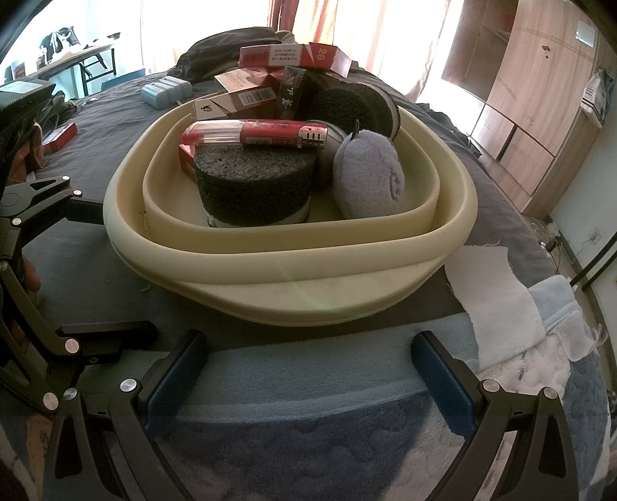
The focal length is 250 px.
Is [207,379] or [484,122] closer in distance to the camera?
[207,379]

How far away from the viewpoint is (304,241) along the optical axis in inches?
3.92

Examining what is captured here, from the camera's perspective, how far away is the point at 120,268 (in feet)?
0.449

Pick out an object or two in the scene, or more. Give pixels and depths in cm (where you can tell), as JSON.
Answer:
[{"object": "white cloth", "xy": [496, 285], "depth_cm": 13.4}, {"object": "light blue case", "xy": [165, 92], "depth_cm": 29.4}, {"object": "big red lighter", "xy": [258, 134]}, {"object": "wardrobe", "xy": [527, 92]}, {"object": "small red box", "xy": [58, 136]}, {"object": "lilac plush pouch", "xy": [368, 180]}]

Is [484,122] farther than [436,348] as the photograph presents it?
Yes

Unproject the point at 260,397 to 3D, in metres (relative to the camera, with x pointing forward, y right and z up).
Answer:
(0.097, -0.022, -0.065)

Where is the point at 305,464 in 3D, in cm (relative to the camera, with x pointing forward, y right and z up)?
(7.8, -0.1, -9.1)

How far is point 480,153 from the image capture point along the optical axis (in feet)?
3.813

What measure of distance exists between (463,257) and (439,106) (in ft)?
6.180

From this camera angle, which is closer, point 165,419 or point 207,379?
point 165,419

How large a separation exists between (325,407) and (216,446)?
5.3cm

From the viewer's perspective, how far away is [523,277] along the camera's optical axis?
0.136m

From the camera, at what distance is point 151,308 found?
12.1 centimetres

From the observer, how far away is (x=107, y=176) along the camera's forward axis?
0.641 feet

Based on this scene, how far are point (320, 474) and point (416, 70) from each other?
1949 mm

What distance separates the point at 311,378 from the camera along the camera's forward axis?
105mm

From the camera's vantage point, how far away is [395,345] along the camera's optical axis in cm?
11.4

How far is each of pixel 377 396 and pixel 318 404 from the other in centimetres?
2.8
